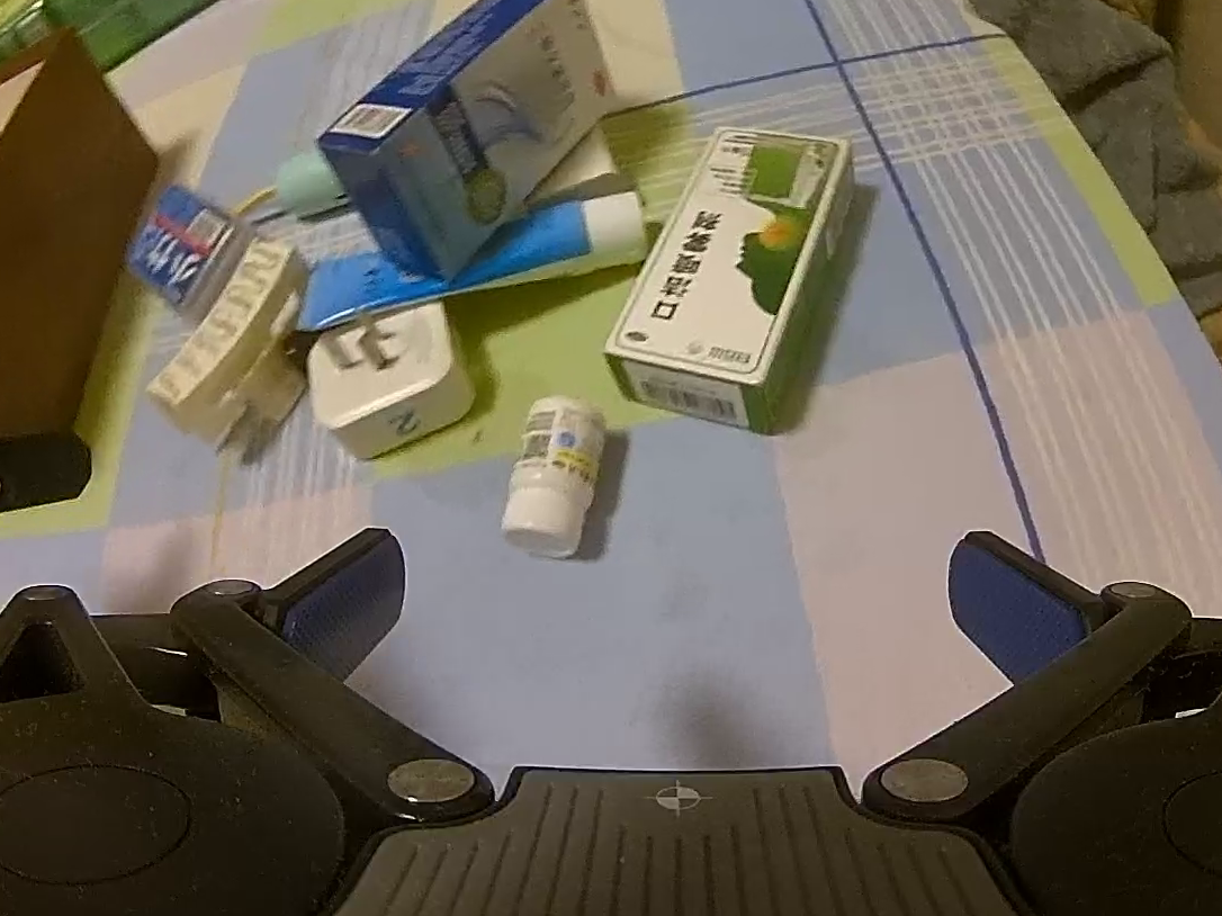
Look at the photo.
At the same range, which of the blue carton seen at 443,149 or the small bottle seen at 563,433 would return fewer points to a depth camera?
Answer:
the small bottle
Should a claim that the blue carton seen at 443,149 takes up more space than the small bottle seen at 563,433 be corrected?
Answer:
no
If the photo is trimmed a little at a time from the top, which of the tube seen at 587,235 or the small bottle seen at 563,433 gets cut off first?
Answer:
the tube
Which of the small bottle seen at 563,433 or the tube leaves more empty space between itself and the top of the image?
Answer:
the small bottle
